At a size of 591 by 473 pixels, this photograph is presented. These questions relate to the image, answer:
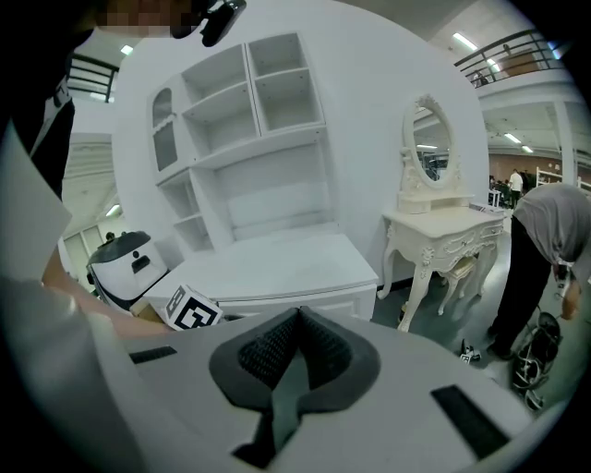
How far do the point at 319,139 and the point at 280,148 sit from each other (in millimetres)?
229

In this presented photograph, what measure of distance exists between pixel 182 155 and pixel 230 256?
0.615 metres

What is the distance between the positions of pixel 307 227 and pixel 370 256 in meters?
0.564

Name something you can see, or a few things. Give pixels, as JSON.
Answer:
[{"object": "oval mirror", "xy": [431, 151]}]

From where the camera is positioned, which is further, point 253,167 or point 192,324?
point 253,167

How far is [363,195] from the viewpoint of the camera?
2.808 feet

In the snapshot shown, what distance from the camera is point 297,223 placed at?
3.024 feet

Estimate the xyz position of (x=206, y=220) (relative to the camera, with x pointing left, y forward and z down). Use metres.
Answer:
(0.513, 0.700, -0.102)

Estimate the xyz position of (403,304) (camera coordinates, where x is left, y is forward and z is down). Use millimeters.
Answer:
(-916, 985, 574)

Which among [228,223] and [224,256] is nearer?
[224,256]

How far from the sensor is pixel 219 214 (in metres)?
0.816

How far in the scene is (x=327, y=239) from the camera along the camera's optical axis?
2.188 ft

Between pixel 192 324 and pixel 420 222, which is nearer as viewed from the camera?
pixel 192 324

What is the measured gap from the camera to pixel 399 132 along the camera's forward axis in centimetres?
68.8

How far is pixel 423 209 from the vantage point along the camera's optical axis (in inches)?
28.37

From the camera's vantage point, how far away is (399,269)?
3.489ft

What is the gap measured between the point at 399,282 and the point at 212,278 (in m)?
1.459

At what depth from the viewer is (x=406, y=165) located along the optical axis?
2.473 feet
